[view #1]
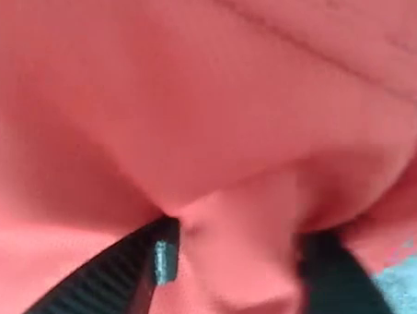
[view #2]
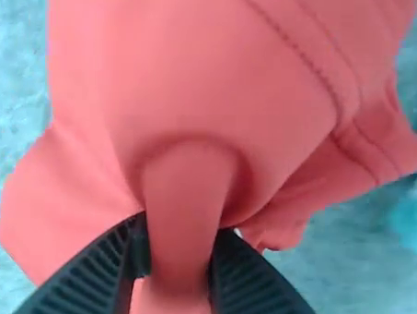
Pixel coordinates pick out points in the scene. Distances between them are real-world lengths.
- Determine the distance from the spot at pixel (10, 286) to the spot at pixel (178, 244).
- roughly 7.6 in
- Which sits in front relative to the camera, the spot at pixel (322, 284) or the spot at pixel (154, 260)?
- the spot at pixel (154, 260)
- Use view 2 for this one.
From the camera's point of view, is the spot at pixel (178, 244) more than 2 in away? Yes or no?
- yes
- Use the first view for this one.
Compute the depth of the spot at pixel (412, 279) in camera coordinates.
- roughly 5.2 in
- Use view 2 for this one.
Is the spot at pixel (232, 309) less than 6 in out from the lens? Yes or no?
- yes
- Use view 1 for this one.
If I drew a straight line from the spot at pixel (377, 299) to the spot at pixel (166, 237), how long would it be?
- roughly 2.3 in
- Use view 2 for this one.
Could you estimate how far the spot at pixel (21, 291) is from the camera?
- roughly 10.5 in
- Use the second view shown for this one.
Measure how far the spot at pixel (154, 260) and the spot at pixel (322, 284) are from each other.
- roughly 6.4 in
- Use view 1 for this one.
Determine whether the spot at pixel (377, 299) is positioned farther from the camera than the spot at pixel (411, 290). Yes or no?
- no
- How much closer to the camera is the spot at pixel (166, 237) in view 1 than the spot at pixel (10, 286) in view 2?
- 5.6 in
